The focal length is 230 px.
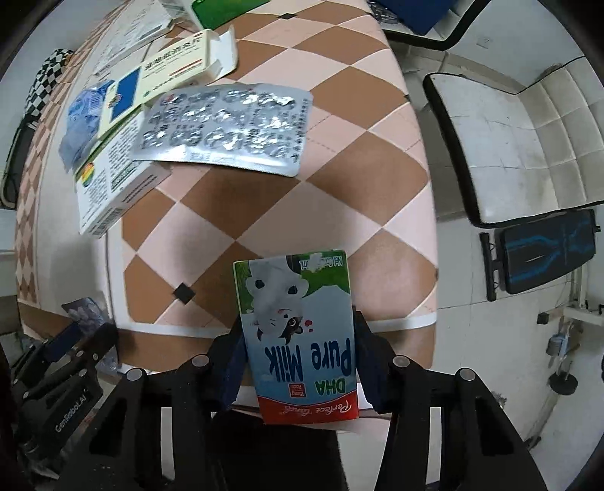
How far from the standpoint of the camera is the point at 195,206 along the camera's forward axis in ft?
0.440

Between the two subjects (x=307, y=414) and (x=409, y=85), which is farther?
(x=409, y=85)

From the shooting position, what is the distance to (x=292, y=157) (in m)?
0.127

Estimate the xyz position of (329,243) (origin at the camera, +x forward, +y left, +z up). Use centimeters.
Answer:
(12.6, -1.6, 0.7)

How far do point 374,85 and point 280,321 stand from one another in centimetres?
16.2

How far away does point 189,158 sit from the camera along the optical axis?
0.128 meters

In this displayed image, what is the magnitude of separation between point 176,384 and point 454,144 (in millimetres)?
642

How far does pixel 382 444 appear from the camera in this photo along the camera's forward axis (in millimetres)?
831

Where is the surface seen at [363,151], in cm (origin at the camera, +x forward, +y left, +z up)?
(12.4, -3.7, 6.2)

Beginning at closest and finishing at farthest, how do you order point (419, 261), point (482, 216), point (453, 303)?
point (419, 261) → point (482, 216) → point (453, 303)

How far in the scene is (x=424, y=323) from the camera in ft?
0.397

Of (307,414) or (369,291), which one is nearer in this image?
(307,414)

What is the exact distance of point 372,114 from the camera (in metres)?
0.124

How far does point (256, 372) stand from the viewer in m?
0.099

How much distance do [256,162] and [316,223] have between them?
0.051 metres

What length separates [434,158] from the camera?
0.792 meters

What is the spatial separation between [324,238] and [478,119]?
2.106 feet

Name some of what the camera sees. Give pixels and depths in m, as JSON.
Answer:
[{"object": "small milk carton", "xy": [302, 340], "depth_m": 0.098}, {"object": "larger blister sheet", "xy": [226, 125], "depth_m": 0.127}]
